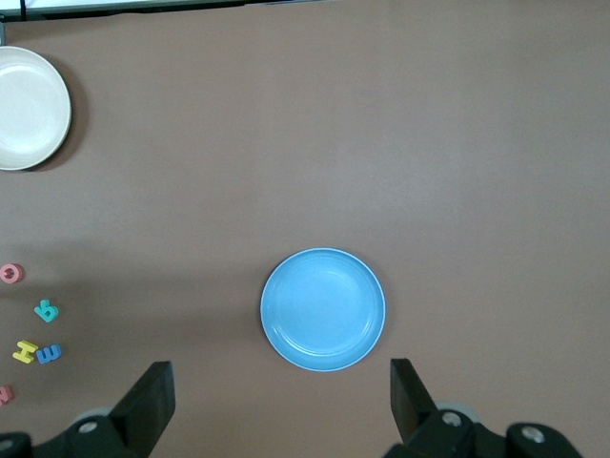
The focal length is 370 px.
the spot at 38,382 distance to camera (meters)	0.628
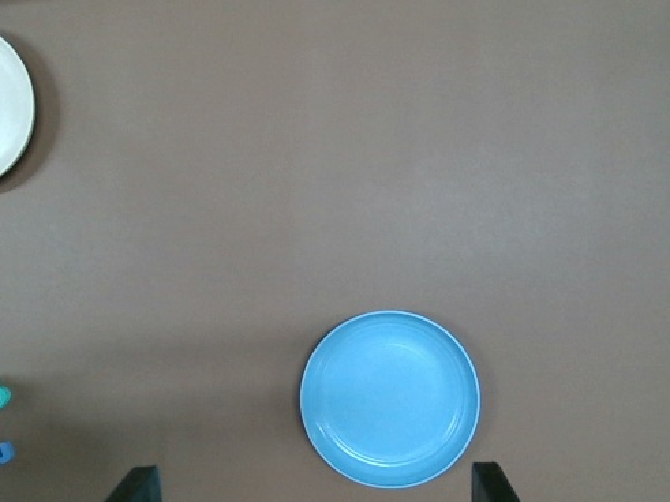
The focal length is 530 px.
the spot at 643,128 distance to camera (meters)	0.578
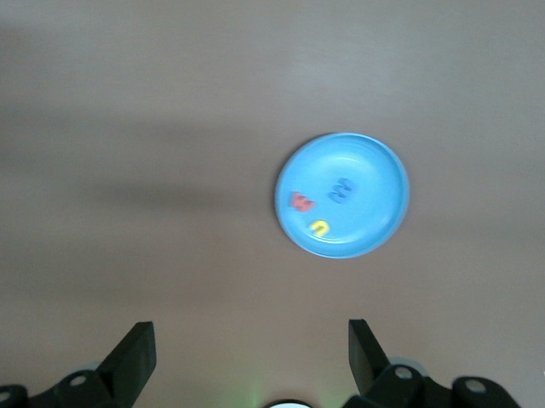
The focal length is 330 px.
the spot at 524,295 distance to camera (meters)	0.586
